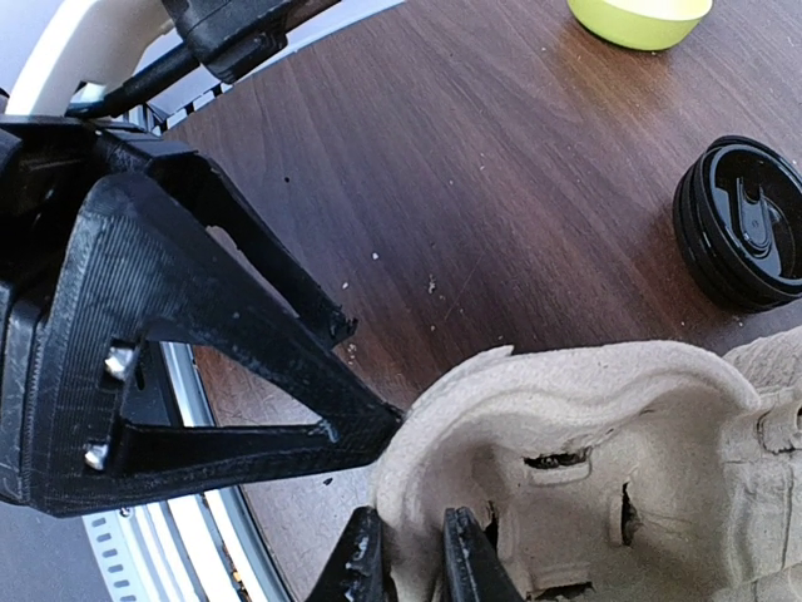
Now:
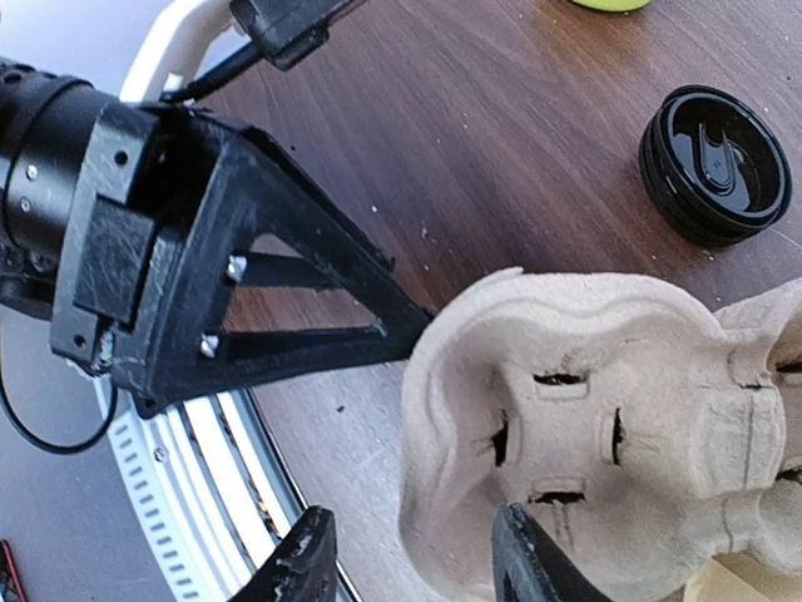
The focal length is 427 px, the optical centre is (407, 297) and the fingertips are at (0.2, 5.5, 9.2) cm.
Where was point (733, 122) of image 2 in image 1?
[772, 178]
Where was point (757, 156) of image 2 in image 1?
[796, 216]
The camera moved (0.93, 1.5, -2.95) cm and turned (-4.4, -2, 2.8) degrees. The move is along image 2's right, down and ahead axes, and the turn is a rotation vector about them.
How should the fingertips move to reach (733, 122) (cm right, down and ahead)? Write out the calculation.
Match in image 1: (772, 178)
Lens distortion: too large to triangulate
Estimated depth ≈ 18.2 cm
Right of the camera ≈ 19.0 cm
Down from the camera ≈ -10.2 cm
Offset = (right, down, depth) − fingertips = (19.0, -10.2, 18.2) − (0.2, 5.5, 9.2) = (18.8, -15.7, 9.0) cm
Between the fingers? no
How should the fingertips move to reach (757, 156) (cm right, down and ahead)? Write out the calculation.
Match in image 1: (796, 216)
Lens distortion: too large to triangulate
Estimated depth ≈ 17.8 cm
Right of the camera ≈ 20.2 cm
Down from the camera ≈ -8.2 cm
Offset = (right, down, depth) − fingertips = (20.2, -8.2, 17.8) − (0.2, 5.5, 9.2) = (20.0, -13.7, 8.6) cm
Between the fingers? no
